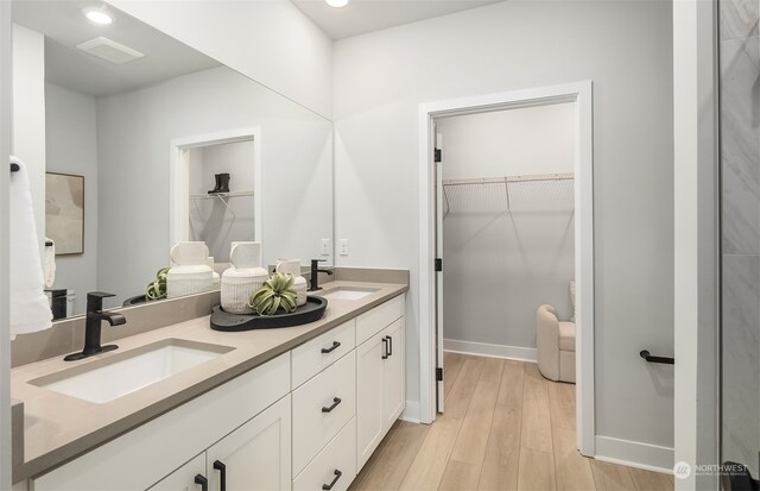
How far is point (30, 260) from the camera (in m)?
0.61
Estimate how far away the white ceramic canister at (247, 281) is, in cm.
153.6
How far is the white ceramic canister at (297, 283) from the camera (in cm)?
180.2
